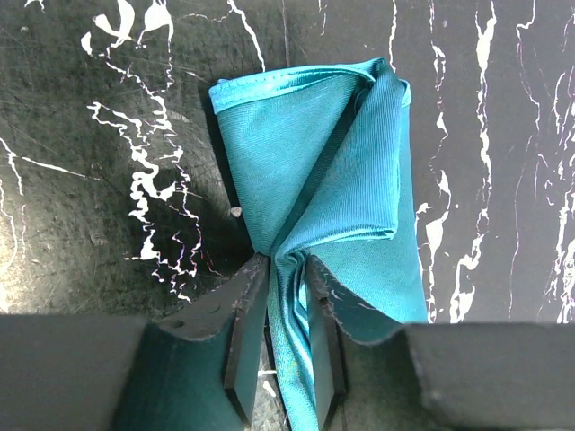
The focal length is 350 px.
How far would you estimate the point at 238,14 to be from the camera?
13.0 cm

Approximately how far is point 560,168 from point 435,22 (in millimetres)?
160

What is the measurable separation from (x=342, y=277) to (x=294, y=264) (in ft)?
0.107

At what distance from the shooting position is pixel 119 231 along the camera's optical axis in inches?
4.90

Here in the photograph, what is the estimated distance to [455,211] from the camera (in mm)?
208

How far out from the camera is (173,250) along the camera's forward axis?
0.135m

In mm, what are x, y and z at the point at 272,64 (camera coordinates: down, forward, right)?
(-62, 140, -6)

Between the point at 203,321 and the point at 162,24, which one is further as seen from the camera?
the point at 162,24

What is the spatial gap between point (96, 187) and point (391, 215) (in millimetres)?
104

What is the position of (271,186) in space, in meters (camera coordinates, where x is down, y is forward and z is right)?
(-0.013, 0.137, -0.007)

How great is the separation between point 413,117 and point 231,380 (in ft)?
0.521

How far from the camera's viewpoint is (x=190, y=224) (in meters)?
0.136

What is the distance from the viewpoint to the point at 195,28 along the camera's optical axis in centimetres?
12.4

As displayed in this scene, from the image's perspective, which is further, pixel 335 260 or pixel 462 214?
pixel 462 214

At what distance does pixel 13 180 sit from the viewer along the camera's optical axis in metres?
0.108

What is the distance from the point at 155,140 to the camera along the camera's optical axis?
0.409 ft

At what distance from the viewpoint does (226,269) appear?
14.6 cm

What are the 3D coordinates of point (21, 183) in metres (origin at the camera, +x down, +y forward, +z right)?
(-0.011, 0.109, -0.084)

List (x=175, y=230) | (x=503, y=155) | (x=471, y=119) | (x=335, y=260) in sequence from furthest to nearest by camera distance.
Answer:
(x=503, y=155), (x=471, y=119), (x=335, y=260), (x=175, y=230)

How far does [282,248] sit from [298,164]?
0.033 metres

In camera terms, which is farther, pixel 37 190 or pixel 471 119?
pixel 471 119

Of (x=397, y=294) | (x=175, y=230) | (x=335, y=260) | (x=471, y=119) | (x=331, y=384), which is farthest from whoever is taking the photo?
(x=471, y=119)

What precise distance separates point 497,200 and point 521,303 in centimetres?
9.5
